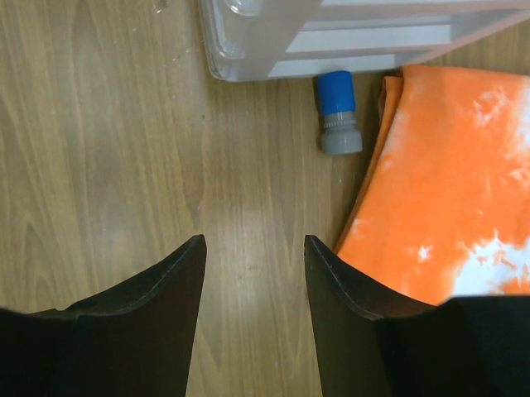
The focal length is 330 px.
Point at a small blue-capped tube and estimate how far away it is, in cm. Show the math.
Pixel: (341, 138)
Endpoints: (336, 71), (342, 153)
Size in pixels = sqrt((342 - 336)^2 + (153 - 71)^2) = 82 px
Physical size ≈ 6.4 cm
Distance = focal length * physical size / size in pixels = 330 * 6.4 / 82 = 25.8 cm
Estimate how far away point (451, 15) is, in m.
0.18
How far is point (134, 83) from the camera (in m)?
0.25
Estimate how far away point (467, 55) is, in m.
0.29
